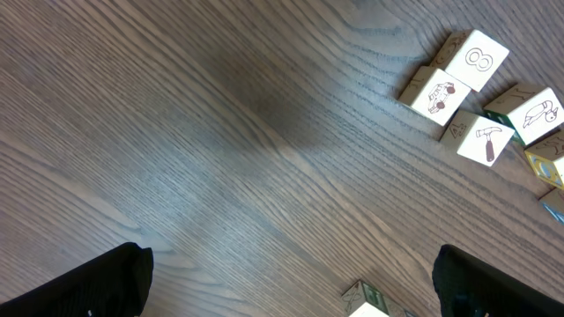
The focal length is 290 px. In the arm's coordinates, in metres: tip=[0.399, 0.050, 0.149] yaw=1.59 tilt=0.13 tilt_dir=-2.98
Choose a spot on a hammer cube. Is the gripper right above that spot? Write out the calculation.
Hammer cube: pixel (485, 142)
Spot straight below the gripper: (285, 139)
Offset right in the picture ≈ 0.146 m
Offset up in the picture ≈ 0.008 m
Picture right, in the arm's axes = (cos(yaw), sin(yaw)) = (cos(1.59), sin(1.59)) = (-0.019, 1.000)
Picture up, in the arm's axes = (-sin(yaw), cos(yaw)) = (-1.000, -0.019)
Move = offset right * picture right + offset up * picture up = 0.146 * (-0.019, 1.000) + 0.008 * (-1.000, -0.019) = (-0.011, 0.146) m
New position = tip + move = (0.399, 0.050) + (-0.011, 0.146) = (0.388, 0.196) m
Length of the move = sqrt((-0.011)^2 + 0.146^2) = 0.146 m
Lined up (within 0.02 m)? 0.146 >= 0.02, so no
